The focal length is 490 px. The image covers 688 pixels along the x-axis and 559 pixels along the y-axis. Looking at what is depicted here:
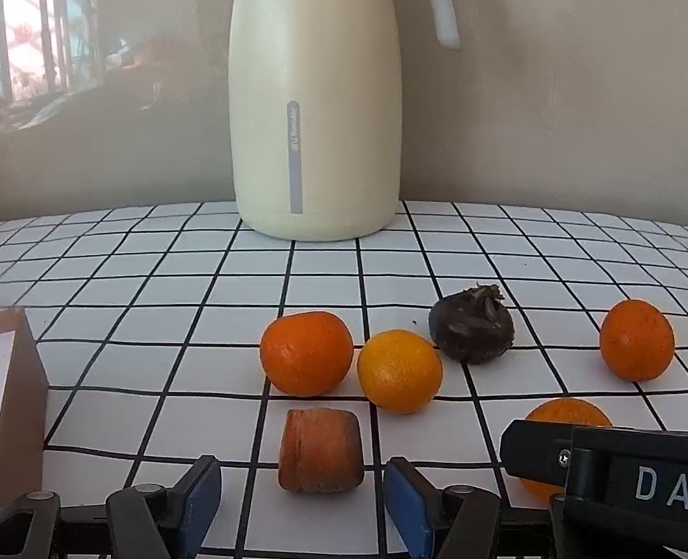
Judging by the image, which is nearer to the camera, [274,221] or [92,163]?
[274,221]

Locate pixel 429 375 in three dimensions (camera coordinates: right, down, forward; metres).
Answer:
(0.035, 0.038, 0.194)

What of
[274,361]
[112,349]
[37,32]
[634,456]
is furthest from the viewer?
[37,32]

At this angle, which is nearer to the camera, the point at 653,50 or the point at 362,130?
the point at 362,130

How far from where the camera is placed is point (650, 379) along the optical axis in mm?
216

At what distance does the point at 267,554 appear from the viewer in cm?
14.0

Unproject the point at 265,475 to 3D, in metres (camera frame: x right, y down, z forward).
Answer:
(-0.029, 0.073, 0.171)

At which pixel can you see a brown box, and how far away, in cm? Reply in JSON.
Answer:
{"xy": [19, 395], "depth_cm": 15.5}

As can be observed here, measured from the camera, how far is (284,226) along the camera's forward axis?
1.180 ft

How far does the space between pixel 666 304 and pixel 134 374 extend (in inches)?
13.78

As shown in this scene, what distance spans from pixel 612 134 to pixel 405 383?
0.43 metres

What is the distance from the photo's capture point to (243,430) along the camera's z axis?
0.19 metres

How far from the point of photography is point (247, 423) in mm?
196

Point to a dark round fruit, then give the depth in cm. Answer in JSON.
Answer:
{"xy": [471, 323], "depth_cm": 22.9}

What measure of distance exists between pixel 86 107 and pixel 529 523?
0.53m

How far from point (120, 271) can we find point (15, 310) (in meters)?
0.14

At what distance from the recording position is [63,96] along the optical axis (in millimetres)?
437

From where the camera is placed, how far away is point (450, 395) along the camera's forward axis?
8.47 inches

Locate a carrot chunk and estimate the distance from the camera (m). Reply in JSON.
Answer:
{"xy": [321, 451], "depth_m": 0.144}

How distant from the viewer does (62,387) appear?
0.21 metres

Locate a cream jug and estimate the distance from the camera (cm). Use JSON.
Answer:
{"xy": [317, 75], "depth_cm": 31.2}
